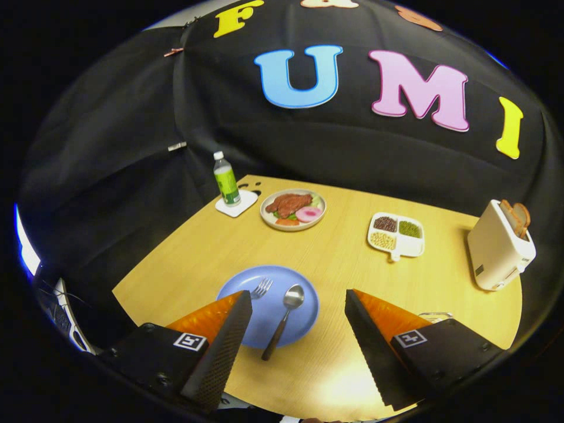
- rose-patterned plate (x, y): rose-patterned plate not visible
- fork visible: yes
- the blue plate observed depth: 28.9 cm
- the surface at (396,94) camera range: 41.8 cm
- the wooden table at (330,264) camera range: 40.6 cm
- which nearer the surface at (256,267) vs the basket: no basket in view
